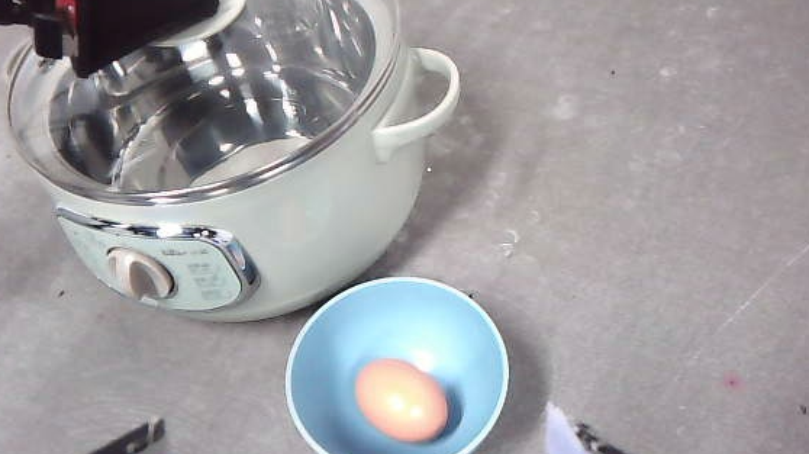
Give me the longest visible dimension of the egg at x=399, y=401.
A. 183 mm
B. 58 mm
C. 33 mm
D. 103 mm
B. 58 mm
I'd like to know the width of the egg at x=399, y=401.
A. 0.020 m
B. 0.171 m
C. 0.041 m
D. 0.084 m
C. 0.041 m
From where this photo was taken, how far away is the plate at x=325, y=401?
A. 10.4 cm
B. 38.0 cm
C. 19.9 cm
B. 38.0 cm
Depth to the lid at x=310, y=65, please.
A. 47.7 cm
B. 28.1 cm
A. 47.7 cm
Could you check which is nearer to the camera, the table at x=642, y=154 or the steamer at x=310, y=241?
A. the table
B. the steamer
B. the steamer
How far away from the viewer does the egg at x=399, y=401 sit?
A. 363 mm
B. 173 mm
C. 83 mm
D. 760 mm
A. 363 mm
